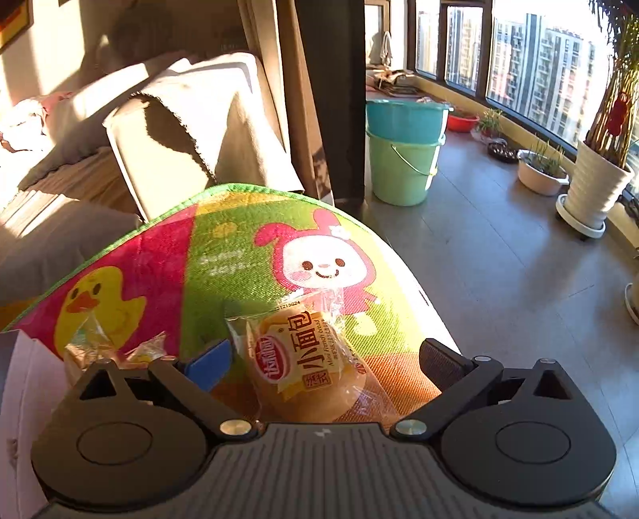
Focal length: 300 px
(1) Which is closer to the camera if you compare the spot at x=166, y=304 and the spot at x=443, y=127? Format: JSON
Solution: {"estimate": "spot at x=166, y=304"}
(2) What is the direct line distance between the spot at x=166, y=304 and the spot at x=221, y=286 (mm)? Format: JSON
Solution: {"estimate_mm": 50}
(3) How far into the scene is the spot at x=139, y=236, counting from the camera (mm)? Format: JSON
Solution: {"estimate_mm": 289}
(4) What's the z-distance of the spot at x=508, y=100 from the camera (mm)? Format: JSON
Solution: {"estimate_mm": 1772}
